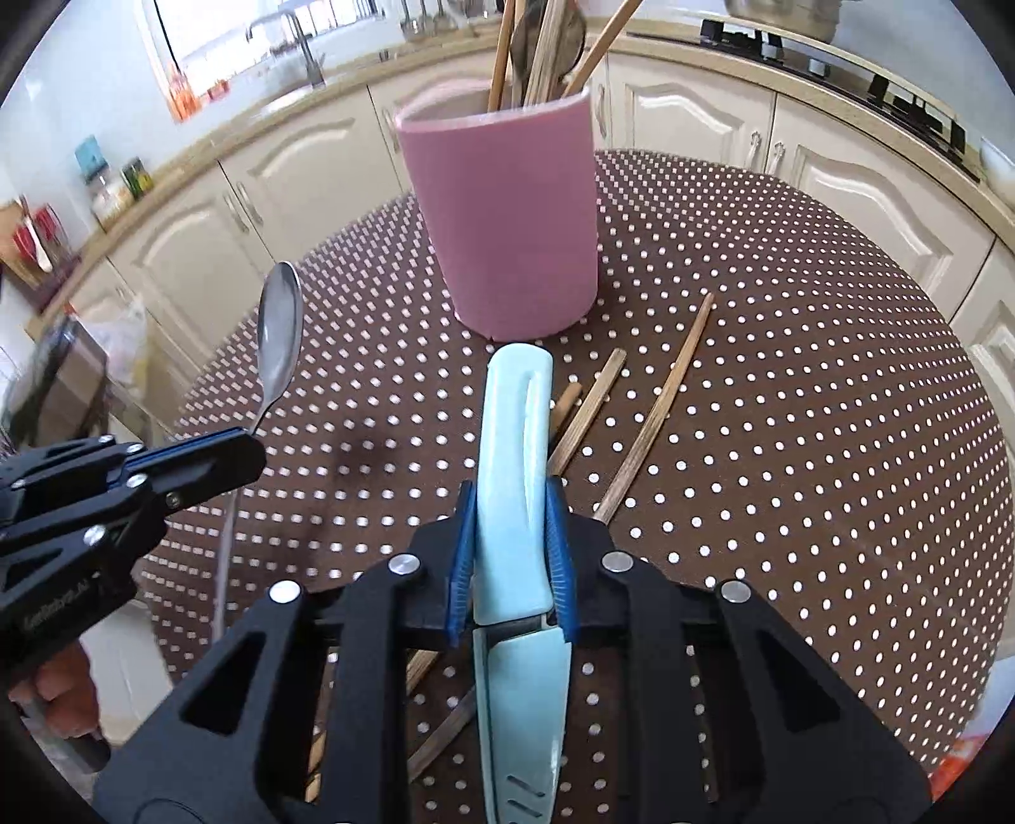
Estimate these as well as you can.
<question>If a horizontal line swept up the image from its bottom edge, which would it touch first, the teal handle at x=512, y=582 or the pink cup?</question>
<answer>the teal handle</answer>
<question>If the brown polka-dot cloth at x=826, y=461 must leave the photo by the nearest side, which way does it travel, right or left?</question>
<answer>right</answer>
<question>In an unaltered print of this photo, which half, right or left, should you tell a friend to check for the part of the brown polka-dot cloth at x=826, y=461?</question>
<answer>right</answer>
